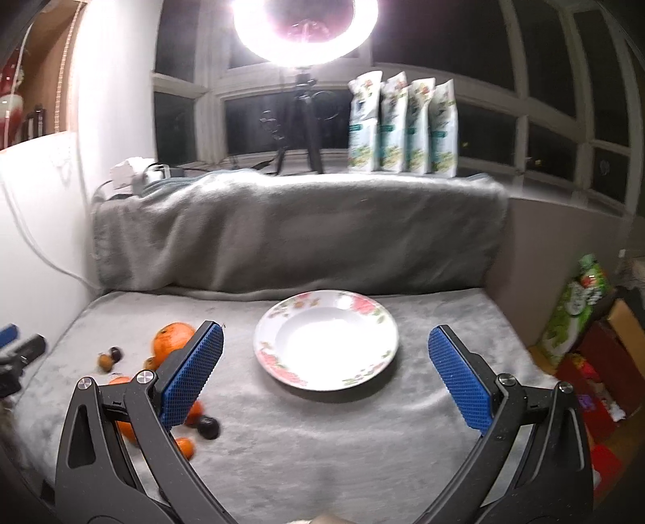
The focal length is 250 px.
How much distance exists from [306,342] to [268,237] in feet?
0.533

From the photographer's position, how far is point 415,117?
1.495ft

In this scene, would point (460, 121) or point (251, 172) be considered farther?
point (460, 121)

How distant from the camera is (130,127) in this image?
0.460 meters

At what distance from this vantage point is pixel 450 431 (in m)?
0.179

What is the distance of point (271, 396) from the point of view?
243 millimetres

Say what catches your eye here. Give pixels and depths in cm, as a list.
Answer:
- plate (326, 338): 32.3 cm
- dark fruit (207, 427): 18.4 cm

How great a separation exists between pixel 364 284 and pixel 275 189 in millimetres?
211

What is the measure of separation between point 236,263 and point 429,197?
0.325 metres

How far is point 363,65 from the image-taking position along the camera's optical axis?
2.767ft

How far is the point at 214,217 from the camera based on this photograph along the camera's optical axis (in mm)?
365

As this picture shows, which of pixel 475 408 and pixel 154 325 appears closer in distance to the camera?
pixel 475 408

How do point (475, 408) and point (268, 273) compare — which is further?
point (268, 273)

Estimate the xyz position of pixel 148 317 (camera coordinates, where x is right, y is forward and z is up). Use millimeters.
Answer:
(-316, 356, -112)

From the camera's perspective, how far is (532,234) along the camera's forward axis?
37.4cm

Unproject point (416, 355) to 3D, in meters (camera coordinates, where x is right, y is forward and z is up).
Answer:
(0.119, 0.288, -0.131)

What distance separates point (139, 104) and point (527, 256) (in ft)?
3.507

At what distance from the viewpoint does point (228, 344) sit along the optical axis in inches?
12.50
